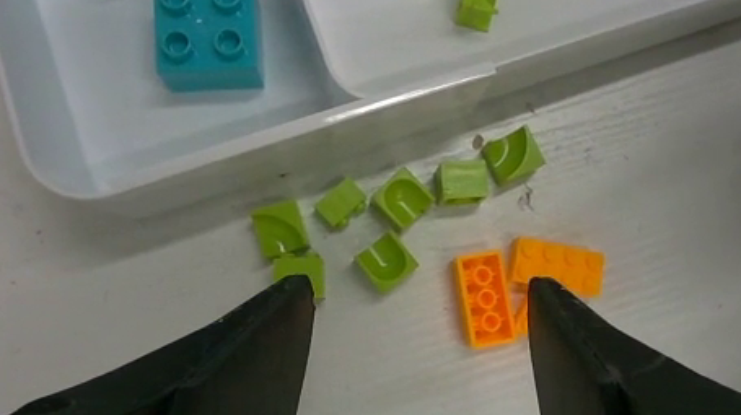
[INFO] the tray at column 417, row 87 left/right from fingers: Left 4 mm.
